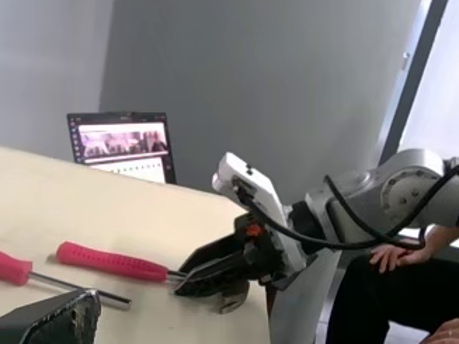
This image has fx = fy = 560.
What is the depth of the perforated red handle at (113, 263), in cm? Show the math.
True span ≈ 10.2 cm
Edges: (58, 250), (166, 277)
Span in pixels = √((166 - 58)² + (277 - 250)²) = 111 px
Depth = focal length × true span / span in pixels = 560 × 10.2 / 111 = 51.5 cm
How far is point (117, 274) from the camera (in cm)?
50.3
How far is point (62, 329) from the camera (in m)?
0.09
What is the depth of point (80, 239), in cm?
55.8
